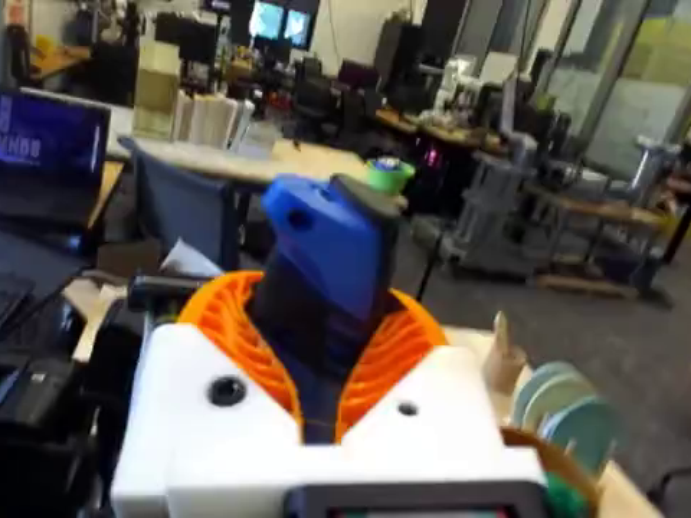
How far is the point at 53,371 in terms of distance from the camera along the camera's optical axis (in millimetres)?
347

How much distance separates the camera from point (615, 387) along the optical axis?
3105mm

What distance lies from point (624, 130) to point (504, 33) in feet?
5.30

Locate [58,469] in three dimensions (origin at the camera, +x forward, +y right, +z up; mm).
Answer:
(314, -176, -130)

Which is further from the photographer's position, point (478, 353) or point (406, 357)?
point (478, 353)

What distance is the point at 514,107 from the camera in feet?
14.73

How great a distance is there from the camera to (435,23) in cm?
584.5

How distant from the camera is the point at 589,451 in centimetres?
70.3

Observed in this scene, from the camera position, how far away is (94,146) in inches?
59.10

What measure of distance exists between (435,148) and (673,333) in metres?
2.46

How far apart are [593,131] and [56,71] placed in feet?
16.44

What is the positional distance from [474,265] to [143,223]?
316.1cm

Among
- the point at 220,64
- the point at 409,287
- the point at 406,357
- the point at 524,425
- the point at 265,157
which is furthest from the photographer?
the point at 220,64

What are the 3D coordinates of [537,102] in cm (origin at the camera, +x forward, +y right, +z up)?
(467.6, 166.5, 136.3)

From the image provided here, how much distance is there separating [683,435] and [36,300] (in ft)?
10.25

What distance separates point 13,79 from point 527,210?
156.43 inches

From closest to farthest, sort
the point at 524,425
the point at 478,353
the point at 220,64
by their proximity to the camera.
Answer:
the point at 524,425 < the point at 478,353 < the point at 220,64

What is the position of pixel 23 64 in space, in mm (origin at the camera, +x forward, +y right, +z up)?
(2933, -1871, 1137)

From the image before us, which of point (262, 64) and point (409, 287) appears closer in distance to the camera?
point (409, 287)

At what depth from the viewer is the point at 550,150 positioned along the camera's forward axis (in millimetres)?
4655

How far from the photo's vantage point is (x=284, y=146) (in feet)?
9.62

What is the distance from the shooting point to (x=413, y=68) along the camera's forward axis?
603.2 cm

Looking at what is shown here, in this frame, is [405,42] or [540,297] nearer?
[540,297]
